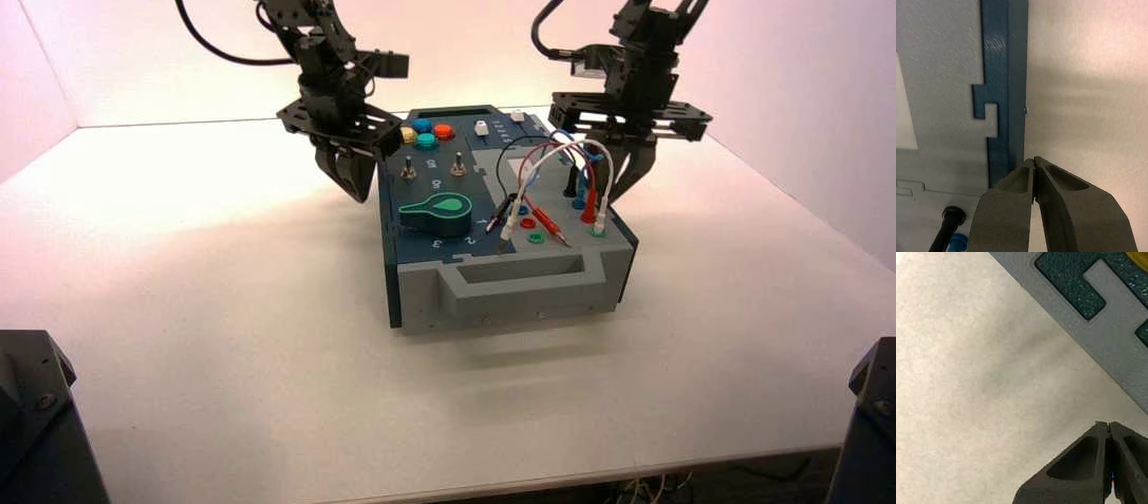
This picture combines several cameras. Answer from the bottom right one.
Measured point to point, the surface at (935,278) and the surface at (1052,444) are 9.2 centimeters apart.
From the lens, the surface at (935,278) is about 16.6 centimeters away.
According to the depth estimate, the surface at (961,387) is 17.7 centimeters from the camera.
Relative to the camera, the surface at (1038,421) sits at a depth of 17.7 centimeters.
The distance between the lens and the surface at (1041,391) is 17.3 centimeters.
